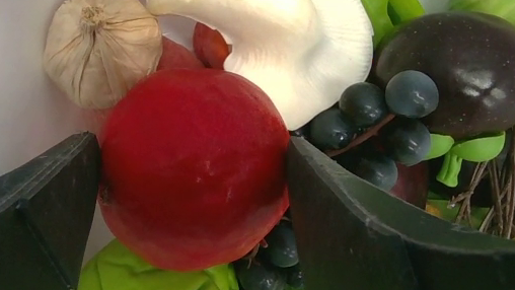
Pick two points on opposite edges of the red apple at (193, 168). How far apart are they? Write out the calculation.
Physical size ≈ 6.5 cm
Edges: (193, 69), (193, 270)
Size in pixels = 270 − 69 = 201 px
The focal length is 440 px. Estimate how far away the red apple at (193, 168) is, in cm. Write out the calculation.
Distance = focal length × physical size ÷ size in pixels = 440 × 6.5 ÷ 201 = 14.2 cm
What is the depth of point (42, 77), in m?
0.174
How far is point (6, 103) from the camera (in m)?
0.138
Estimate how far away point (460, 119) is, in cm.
17.2
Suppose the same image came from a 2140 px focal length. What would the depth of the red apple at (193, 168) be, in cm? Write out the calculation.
Distance = focal length × physical size ÷ size in pixels = 2140 × 6.5 ÷ 201 = 69.2 cm
